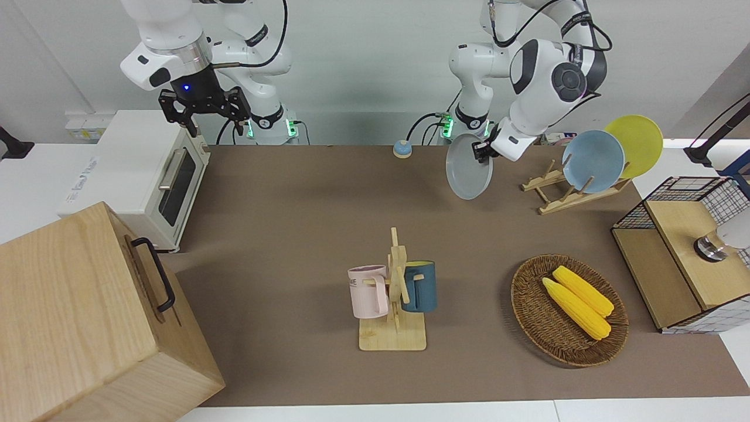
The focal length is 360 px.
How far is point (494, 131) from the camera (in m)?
0.842
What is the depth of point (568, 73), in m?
0.655
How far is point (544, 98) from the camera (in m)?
0.664
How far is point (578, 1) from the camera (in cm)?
75.6
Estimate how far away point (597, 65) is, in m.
0.717
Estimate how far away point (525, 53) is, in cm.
71.6
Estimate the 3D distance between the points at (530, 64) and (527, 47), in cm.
4.7
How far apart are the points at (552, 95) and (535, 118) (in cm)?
5.7
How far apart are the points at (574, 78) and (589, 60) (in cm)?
10.8
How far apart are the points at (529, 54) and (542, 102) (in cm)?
11.4
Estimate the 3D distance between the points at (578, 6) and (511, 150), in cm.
33.0
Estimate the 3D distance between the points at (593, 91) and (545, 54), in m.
0.134
